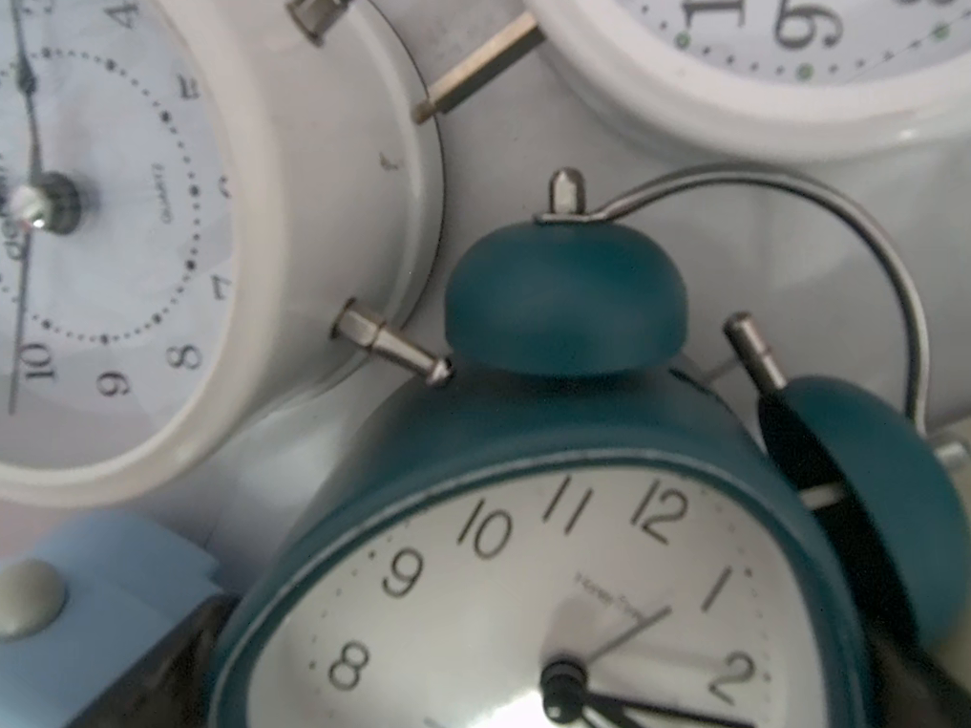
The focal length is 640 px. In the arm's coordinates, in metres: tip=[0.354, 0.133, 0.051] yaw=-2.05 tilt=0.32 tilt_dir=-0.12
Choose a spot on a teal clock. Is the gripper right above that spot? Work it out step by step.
Teal clock: at (530, 667)
Spot straight below the gripper: (536, 639)
Offset right in the image ~ 0.000 m
Offset up in the image ~ 0.004 m
Image right, in the arm's axes = (cos(yaw), sin(yaw)) = (cos(-2.05), sin(-2.05)) = (-0.461, -0.887)
Image up, in the arm's axes = (-sin(yaw), cos(yaw)) = (0.887, -0.461)
Move = offset right * image right + offset up * image up = 0.000 * (-0.461, -0.887) + 0.004 * (0.887, -0.461) = (0.004, -0.002) m
New position = tip + move = (0.354, 0.133) + (0.004, -0.002) = (0.358, 0.131) m
Length of the move = sqrt(0.004**2 + (-0.002)**2) = 0.004 m
Lined up (within 0.02 m)? 0.004 < 0.02, so yes
